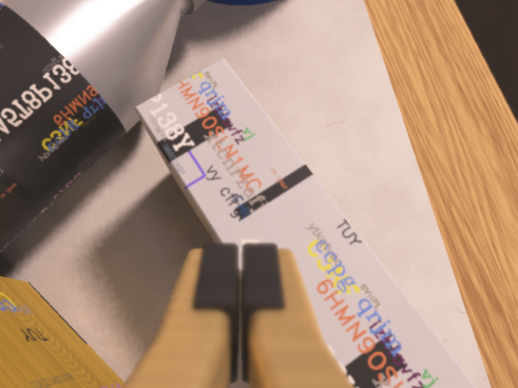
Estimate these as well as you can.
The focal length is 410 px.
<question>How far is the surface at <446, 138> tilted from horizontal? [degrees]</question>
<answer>0</answer>
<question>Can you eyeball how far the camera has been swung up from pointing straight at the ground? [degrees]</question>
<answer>18</answer>
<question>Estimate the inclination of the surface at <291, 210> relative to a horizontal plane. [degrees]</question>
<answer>0</answer>
